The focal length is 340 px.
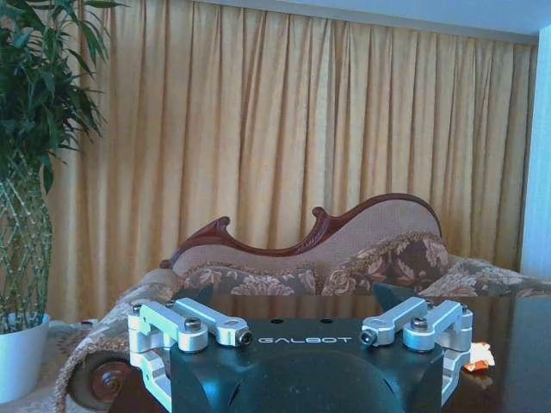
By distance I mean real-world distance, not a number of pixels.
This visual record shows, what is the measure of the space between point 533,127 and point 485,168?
51.8cm

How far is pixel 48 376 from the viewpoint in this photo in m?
1.839

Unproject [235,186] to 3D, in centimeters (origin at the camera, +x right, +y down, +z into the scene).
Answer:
(-30.0, -17.9, 245.1)

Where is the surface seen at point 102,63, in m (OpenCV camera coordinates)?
(-1.187, -1.008, 2.293)

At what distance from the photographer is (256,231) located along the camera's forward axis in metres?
2.539

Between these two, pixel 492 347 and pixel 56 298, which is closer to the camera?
pixel 492 347

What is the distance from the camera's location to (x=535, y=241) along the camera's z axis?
7.601 ft

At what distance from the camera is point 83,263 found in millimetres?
2341

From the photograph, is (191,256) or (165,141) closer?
(191,256)

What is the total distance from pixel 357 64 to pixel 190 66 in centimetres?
124.3

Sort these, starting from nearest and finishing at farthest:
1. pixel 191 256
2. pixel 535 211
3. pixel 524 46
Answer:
pixel 191 256 < pixel 535 211 < pixel 524 46

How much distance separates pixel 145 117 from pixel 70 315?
4.866ft

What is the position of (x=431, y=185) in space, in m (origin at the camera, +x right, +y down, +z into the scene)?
(1.247, -0.207, 2.728)

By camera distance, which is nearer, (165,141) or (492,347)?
(492,347)

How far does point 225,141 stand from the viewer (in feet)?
8.033

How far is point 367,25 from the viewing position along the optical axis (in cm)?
258.6

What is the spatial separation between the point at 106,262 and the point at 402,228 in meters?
1.972

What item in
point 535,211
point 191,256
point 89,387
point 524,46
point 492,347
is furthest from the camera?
point 524,46

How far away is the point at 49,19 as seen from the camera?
1.749 meters

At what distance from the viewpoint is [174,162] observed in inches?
94.92

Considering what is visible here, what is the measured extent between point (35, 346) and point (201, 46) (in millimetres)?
2098

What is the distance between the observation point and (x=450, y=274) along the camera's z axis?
1747 millimetres

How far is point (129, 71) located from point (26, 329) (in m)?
1.697
